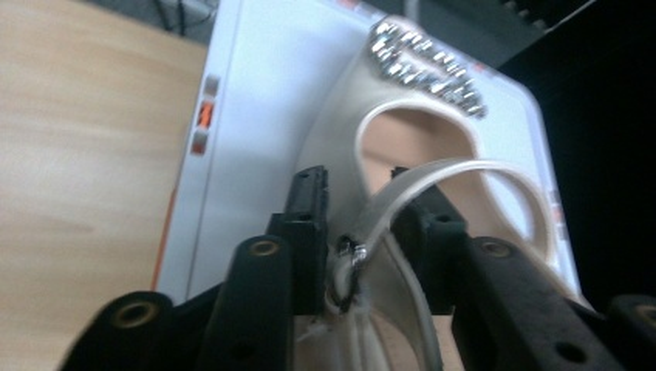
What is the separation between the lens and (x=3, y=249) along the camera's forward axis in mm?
221

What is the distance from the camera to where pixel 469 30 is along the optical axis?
1763 millimetres

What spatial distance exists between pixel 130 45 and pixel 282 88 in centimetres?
22.9

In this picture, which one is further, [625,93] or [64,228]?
[625,93]

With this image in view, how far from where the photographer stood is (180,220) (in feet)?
0.383

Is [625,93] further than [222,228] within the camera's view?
Yes

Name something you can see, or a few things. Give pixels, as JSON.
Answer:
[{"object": "heel strap", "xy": [433, 175]}]

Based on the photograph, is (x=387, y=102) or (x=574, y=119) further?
(x=574, y=119)

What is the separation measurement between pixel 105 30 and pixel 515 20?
2415 mm

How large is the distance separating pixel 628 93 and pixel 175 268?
118.8 centimetres

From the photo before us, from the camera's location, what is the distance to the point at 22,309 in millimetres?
216

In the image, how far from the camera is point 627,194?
823 mm

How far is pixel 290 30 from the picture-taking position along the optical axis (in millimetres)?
169

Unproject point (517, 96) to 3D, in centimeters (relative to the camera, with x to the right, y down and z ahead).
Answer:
(14.6, -6.9, 25.7)

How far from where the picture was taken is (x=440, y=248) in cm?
7.6

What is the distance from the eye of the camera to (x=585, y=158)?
3.084ft

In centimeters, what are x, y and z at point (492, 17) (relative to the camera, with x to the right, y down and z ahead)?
(95.8, -98.0, 194.0)

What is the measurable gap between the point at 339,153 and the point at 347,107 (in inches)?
0.94
